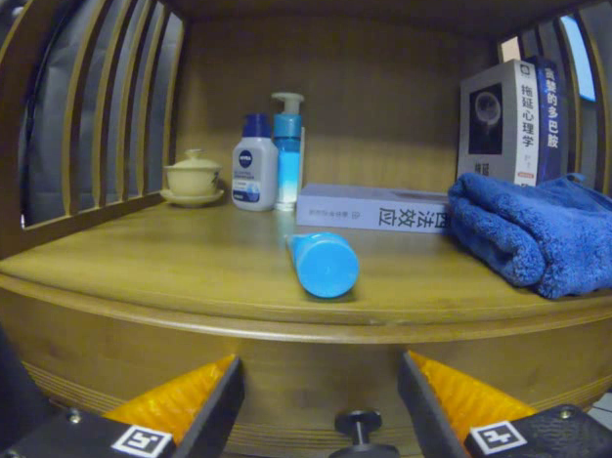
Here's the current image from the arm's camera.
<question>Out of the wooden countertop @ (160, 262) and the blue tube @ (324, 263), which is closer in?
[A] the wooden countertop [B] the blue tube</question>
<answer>B</answer>
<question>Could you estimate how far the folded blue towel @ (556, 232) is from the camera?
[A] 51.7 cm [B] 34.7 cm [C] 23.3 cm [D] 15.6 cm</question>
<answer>D</answer>
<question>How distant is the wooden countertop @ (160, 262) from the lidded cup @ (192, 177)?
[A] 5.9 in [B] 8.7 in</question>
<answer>B</answer>
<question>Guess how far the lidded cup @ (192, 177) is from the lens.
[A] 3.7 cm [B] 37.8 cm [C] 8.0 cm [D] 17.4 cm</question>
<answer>B</answer>
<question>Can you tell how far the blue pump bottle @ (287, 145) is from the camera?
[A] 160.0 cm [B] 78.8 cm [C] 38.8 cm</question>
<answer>C</answer>
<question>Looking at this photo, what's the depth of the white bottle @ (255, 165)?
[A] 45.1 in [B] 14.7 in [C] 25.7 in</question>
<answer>B</answer>
